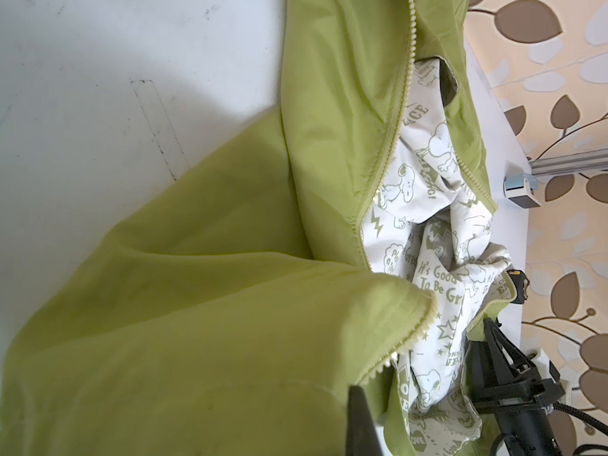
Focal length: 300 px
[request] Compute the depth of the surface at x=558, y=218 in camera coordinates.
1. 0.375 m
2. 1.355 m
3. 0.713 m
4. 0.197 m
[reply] 3. 0.713 m
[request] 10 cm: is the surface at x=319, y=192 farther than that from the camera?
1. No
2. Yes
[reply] 2. Yes
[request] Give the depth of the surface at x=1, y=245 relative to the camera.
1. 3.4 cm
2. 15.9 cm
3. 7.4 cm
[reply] 2. 15.9 cm
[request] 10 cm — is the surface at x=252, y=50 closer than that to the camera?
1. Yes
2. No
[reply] 2. No
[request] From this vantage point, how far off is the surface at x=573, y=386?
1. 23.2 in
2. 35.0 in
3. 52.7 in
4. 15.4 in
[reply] 1. 23.2 in
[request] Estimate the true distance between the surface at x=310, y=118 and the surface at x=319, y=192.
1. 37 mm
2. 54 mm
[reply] 2. 54 mm
